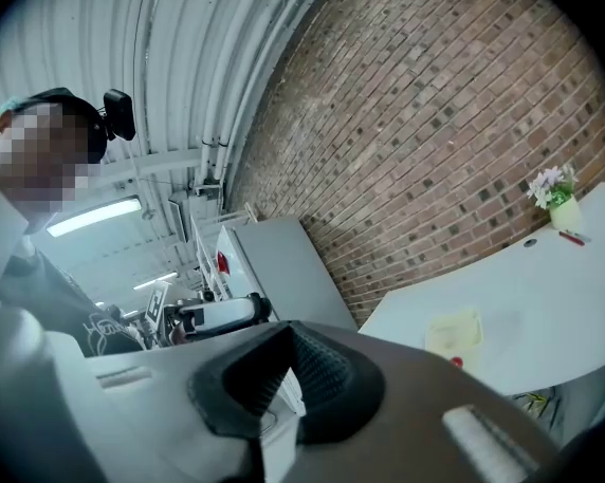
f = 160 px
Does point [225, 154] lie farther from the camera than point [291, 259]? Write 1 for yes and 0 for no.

1

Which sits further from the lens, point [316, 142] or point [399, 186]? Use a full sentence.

Of point [399, 186] and point [316, 142], the more remote from the camera is point [316, 142].

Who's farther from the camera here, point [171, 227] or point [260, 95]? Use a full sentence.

From the camera's viewpoint, the farther of point [171, 227] and point [260, 95] is point [171, 227].

